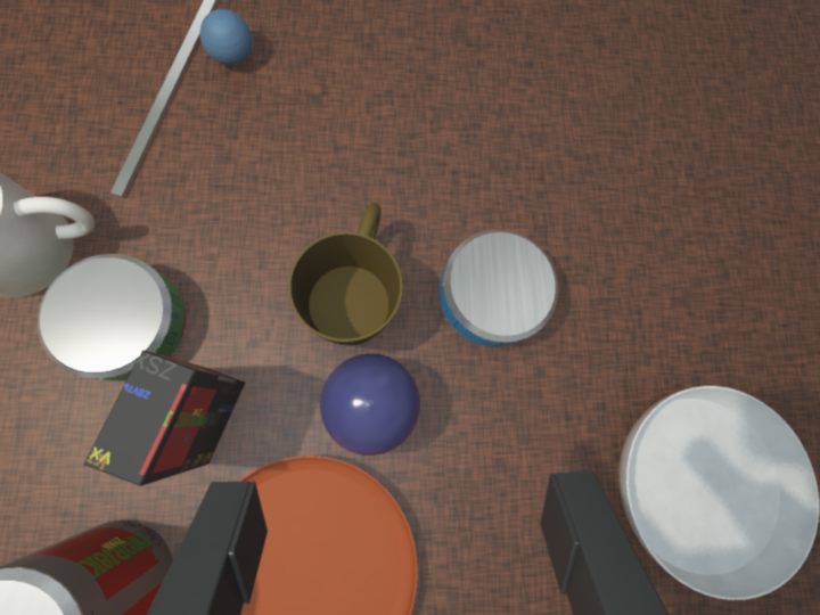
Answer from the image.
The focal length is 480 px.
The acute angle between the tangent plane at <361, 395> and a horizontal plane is 12°.
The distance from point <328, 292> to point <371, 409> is 11.2 centimetres.
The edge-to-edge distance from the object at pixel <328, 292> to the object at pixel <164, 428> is 5.7 centimetres.
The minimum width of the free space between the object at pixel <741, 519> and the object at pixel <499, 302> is 9.7 centimetres.
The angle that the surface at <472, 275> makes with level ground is 0°.
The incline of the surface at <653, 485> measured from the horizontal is 0°.
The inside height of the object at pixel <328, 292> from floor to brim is 5.5 centimetres.
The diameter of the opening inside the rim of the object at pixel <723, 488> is 13.9 centimetres.
